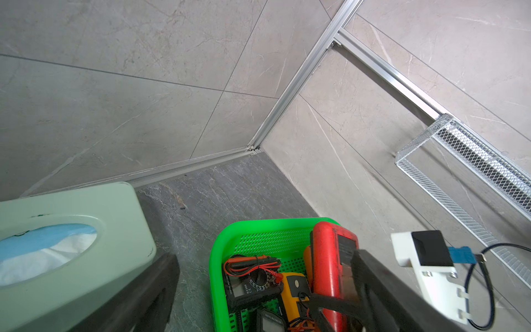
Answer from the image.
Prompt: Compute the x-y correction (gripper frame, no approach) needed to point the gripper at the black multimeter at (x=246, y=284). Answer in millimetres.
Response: left 30 mm, then down 217 mm

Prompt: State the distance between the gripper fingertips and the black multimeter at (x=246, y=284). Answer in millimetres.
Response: 250 mm

